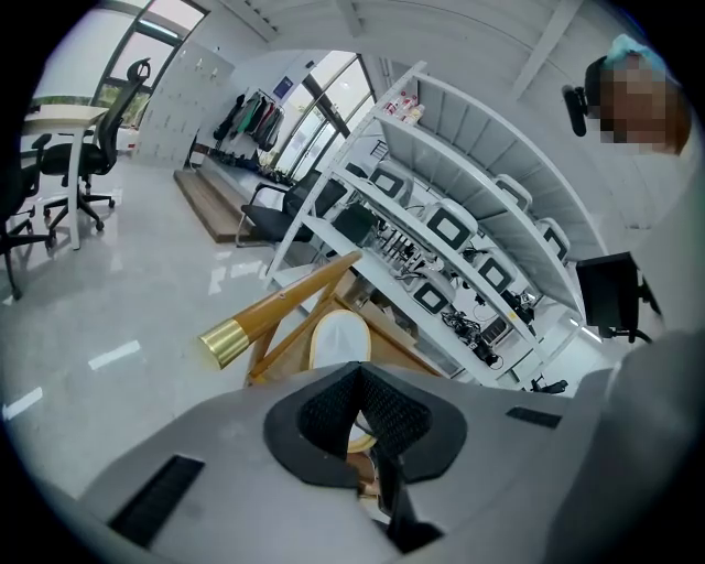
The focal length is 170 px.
I'd like the distance from the camera to the surface at [234, 205]. Answer in feet. A rough figure will do. approx. 5 feet
Please tell me whether the surface at [511, 255] or the surface at [241, 198] is farther from the camera. the surface at [241, 198]
Can you measure the surface at [511, 255] to the surface at [375, 270]? Answer in feet. A rough figure will do. approx. 4 feet
Which is the closer of the two, the surface at [375, 270] or the surface at [259, 144]? the surface at [375, 270]
Next, the distance between the surface at [234, 205] and the surface at [259, 144]. Answer in feet. A rough figure will do. approx. 7 feet
How far do you reckon the surface at [241, 198] is from the surface at [345, 226]? Answer in feet. A rough figure will do. approx. 5 feet
Which is further into the scene, the surface at [280, 158] or the surface at [345, 226]? the surface at [280, 158]
